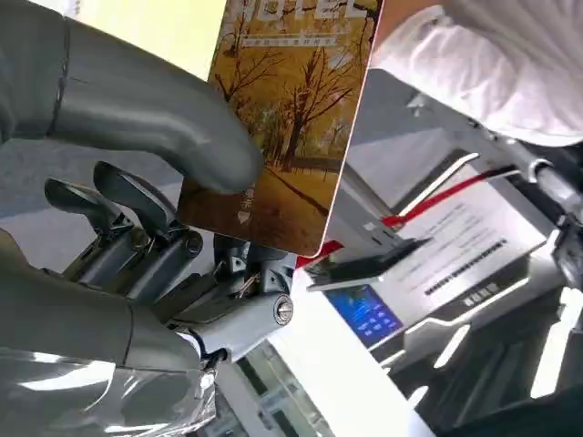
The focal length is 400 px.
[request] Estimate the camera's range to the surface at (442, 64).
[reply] Seen from the camera, the surface at (442, 64) lies at a depth of 60.2 centimeters.
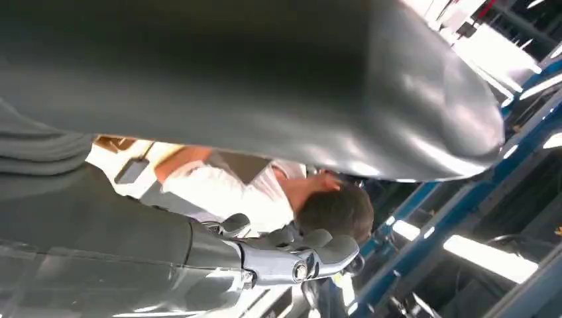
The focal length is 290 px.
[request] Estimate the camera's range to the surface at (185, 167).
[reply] Seen from the camera, the surface at (185, 167) lies at a depth of 72.4 centimeters.
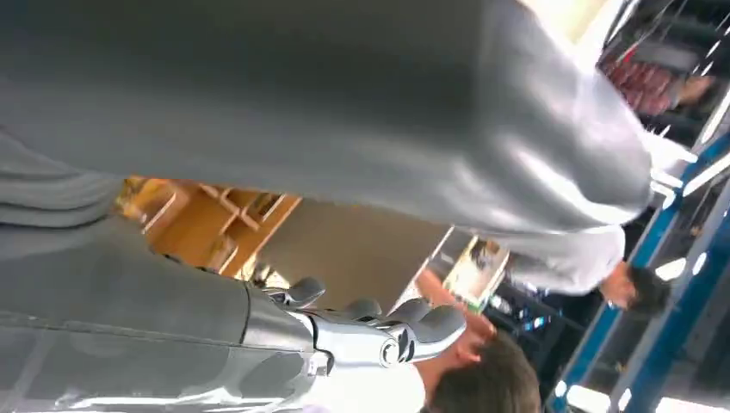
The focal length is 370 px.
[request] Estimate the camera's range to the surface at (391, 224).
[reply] Seen from the camera, the surface at (391, 224) lies at a depth of 50.5 centimeters.
